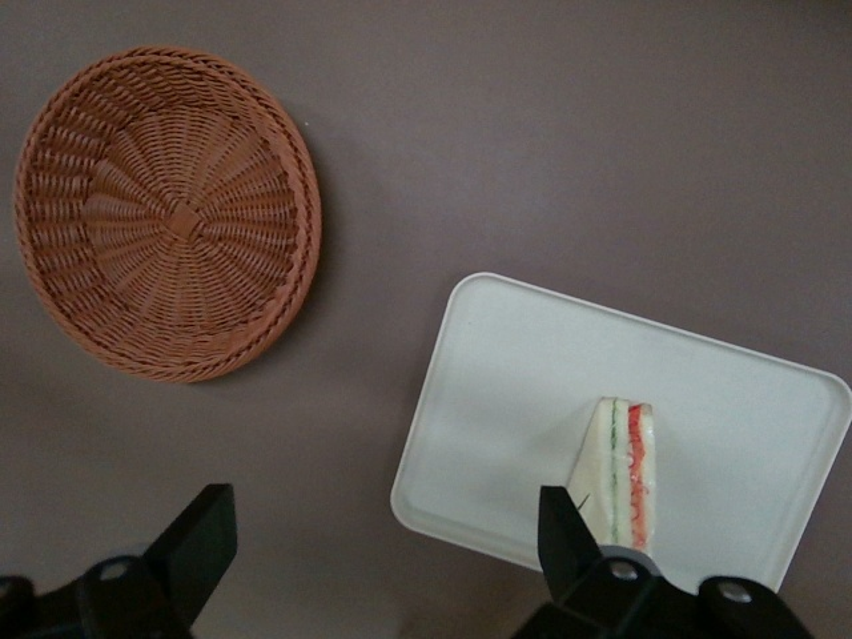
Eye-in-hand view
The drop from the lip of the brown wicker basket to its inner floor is 0.046 metres.
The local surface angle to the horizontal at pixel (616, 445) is 38 degrees.
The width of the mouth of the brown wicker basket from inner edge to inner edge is 0.272 metres.
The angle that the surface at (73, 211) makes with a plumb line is 37 degrees.
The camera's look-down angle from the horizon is 82 degrees.
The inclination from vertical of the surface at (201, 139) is 86 degrees.
